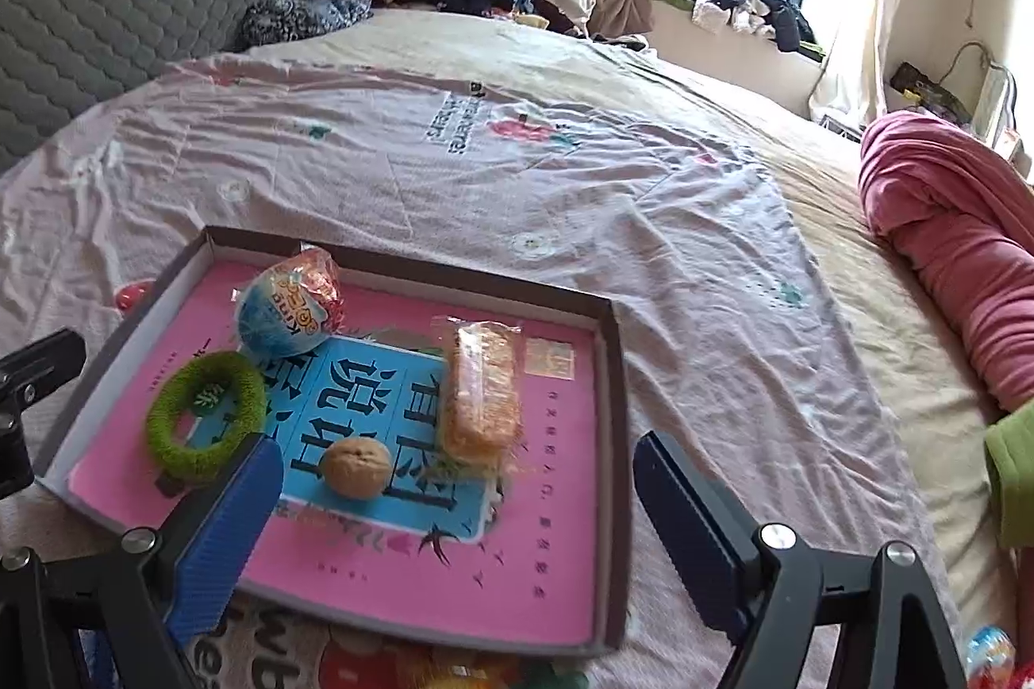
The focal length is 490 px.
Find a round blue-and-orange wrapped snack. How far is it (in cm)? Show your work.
Pixel: (291, 307)
Edges: (266, 268), (312, 349)
Size in the image = √((312 − 266)² + (349 − 268)²) = 93 px
Real size ≈ 5.5 cm
Depth = focal length × real size / size in the image = 490 × 5.5 / 93 = 29.0 cm
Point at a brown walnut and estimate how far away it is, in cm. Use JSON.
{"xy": [351, 466], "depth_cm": 21.5}
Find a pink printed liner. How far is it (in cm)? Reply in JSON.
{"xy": [565, 489], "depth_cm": 24.6}
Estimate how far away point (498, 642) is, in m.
0.162
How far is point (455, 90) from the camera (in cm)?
67.2
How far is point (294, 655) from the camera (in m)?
0.168
